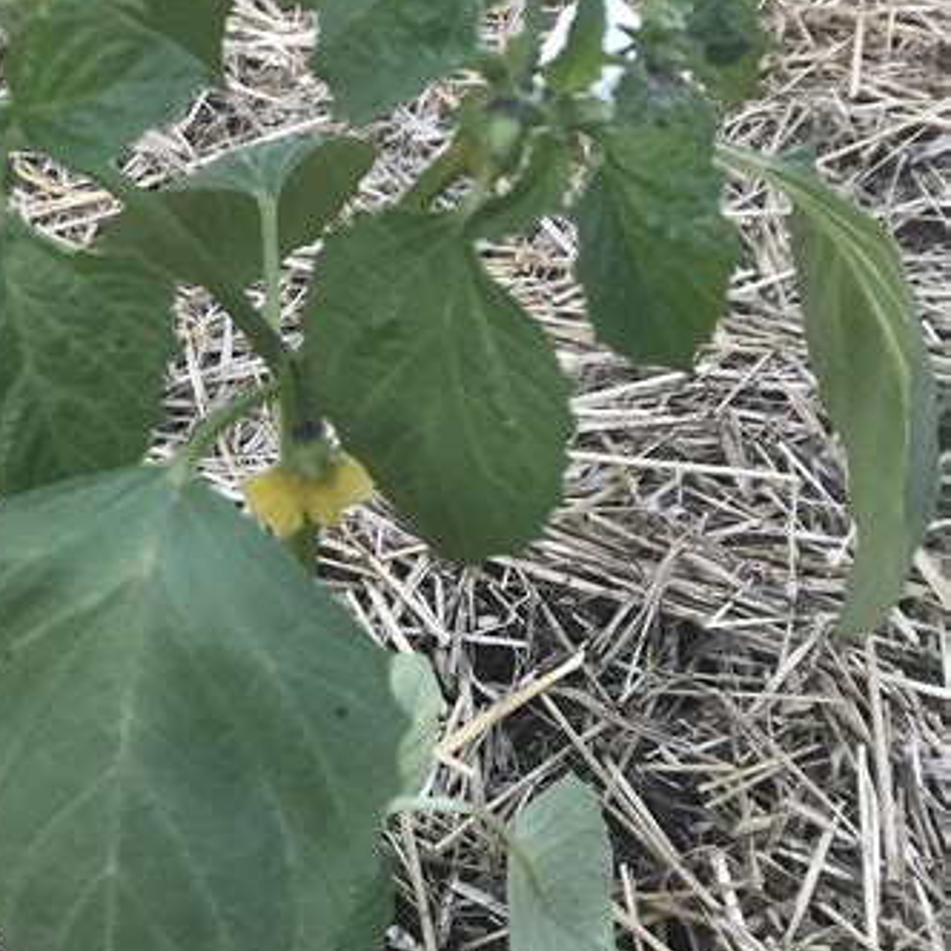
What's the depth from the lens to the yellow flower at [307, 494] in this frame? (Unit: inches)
18.6

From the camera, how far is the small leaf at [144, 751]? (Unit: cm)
40.4

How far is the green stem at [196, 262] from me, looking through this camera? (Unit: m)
0.457

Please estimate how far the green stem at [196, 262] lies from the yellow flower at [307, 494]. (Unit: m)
0.048

